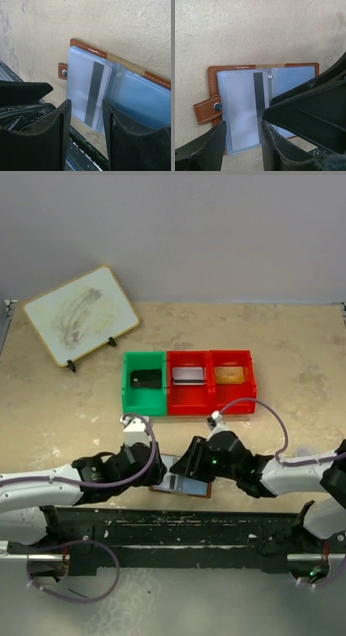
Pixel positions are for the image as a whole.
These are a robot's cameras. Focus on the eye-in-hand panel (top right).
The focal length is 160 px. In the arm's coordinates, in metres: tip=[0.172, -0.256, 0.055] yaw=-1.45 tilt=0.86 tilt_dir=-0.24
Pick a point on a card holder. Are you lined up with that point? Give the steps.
Card holder: at (235, 88)
Going straight down, the gripper lands at: (232, 118)
Error right in the image ≈ 0.003 m
Error up in the image ≈ 0.033 m
Image right, in the arm's axes = (cos(yaw), sin(yaw)) = (cos(-1.45), sin(-1.45)) = (0.121, -0.993)
Image up, in the arm's axes = (-sin(yaw), cos(yaw)) = (0.993, 0.121)
Move = error right × image right + error up × image up = 0.003 × (0.121, -0.993) + 0.033 × (0.993, 0.121) = (0.033, 0.001) m
Goal = tip + move = (0.172, -0.256) + (0.033, 0.001) = (0.205, -0.255) m
Length of the move = √(0.033² + 0.001²) = 0.033 m
Lined up (within 0.02 m)? 0.033 ≥ 0.02, so no
